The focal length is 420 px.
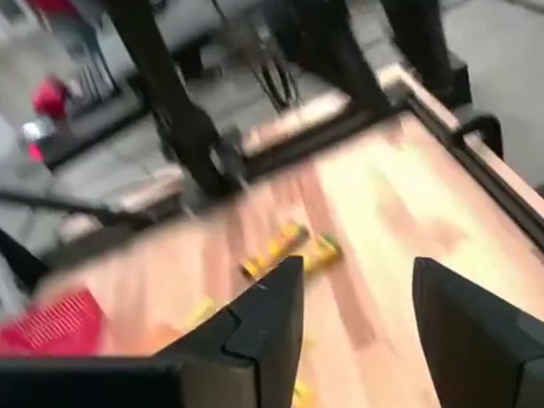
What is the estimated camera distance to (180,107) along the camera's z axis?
0.63m

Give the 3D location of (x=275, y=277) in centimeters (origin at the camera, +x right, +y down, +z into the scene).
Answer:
(0.1, 1.6, 9.2)

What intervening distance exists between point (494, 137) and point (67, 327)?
25.76 inches

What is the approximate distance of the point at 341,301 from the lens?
1.585 feet

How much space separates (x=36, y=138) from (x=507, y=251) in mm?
1129

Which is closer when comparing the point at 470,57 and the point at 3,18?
the point at 470,57

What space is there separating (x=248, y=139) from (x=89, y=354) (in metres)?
0.47

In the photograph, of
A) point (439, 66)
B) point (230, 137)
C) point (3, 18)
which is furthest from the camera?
point (3, 18)

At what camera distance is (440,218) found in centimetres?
50.5

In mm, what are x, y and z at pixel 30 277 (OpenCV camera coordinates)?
(-417, 128, 775)

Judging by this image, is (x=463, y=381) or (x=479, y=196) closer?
(x=463, y=381)

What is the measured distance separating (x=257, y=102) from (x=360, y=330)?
2613 mm

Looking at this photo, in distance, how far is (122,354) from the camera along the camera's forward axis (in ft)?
1.89

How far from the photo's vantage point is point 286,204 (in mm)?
661

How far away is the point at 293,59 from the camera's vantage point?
0.25 meters

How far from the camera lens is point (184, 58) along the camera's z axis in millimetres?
1087

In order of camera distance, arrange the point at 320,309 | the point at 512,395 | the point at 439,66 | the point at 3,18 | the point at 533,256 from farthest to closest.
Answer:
the point at 3,18
the point at 320,309
the point at 533,256
the point at 439,66
the point at 512,395

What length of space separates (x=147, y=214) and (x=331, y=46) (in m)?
0.59

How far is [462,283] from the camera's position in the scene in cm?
8.2

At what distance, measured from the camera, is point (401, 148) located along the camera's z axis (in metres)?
0.64

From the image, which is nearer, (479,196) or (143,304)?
(479,196)

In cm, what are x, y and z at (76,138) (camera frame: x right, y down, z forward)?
(-48.1, -16.4, 109.5)

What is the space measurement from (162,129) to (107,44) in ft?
2.84
